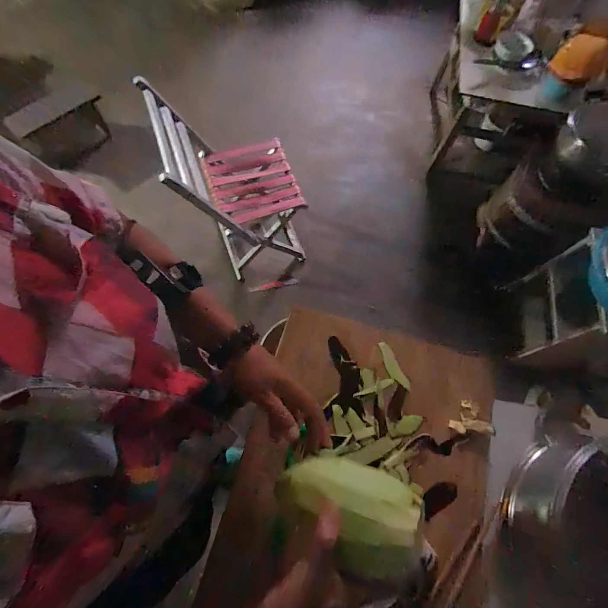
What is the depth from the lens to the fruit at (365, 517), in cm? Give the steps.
Edge pixels: (305, 458), (412, 571)
True span across the view ≈ 16.3 cm
Span in the image = sqrt((412 - 305)^2 + (571 - 458)^2) = 156 px
Focal length ≈ 340 px
Distance from the camera = focal length * true span / span in the image = 340 * 16.3 / 156 = 35.5 cm
